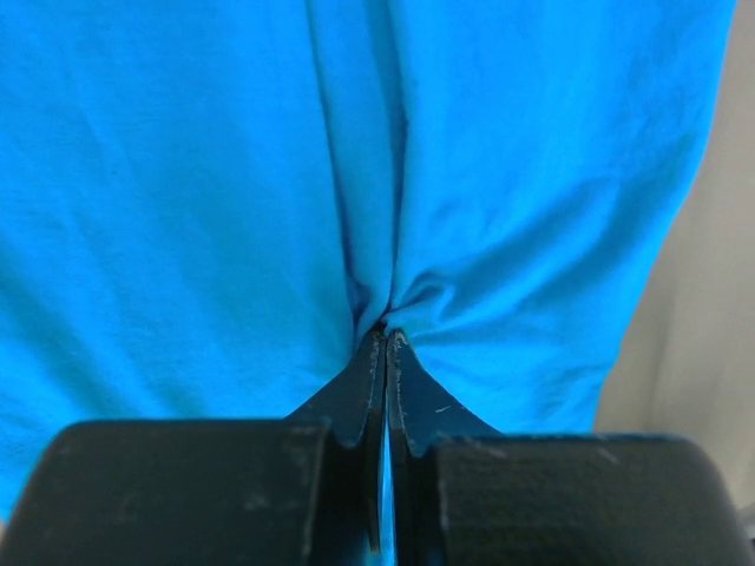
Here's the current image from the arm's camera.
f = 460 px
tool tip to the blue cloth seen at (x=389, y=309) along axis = 0.9 cm
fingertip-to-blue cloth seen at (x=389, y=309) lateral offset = 0.1 cm right
